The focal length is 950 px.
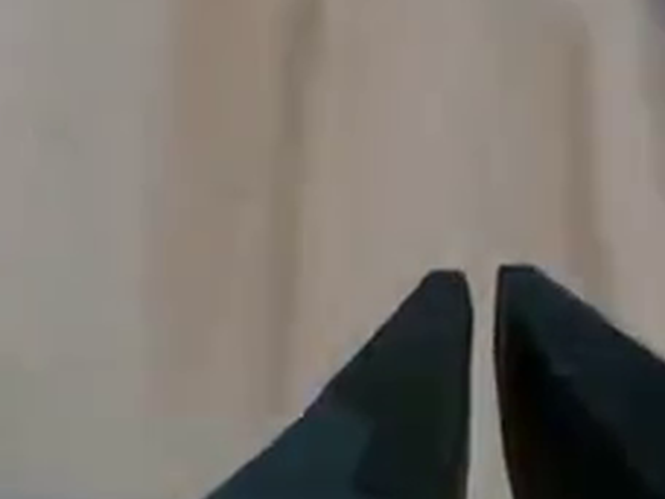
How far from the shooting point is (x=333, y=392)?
7.4 centimetres

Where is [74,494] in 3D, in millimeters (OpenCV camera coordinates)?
(-44, 42, 171)

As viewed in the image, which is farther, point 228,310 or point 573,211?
point 573,211

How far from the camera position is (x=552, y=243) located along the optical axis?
0.849 feet

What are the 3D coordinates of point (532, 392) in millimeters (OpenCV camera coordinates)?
(17, 12, 82)

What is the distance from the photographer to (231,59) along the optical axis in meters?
0.20

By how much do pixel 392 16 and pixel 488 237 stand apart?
2.43 inches

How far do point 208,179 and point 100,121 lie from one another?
25 mm

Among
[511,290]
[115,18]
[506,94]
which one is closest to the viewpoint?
[511,290]

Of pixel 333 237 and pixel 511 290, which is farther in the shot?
pixel 333 237

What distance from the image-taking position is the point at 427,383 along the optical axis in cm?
7.5

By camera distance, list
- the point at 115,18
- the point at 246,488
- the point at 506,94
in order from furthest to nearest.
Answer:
the point at 506,94 > the point at 115,18 > the point at 246,488

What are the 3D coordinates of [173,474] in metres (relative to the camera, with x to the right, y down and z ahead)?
(-0.029, 0.041, 0.182)

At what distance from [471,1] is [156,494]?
0.492 feet

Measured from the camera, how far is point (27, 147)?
0.17m

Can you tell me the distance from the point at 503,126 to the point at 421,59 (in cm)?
3.3

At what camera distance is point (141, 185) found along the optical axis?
7.29 inches

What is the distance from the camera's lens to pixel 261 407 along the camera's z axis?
0.20 meters

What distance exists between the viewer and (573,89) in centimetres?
27.4

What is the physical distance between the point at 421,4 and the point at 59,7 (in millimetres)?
97

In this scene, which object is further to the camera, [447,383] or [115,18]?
[115,18]

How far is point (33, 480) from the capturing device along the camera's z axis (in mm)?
167

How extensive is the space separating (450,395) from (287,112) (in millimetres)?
143
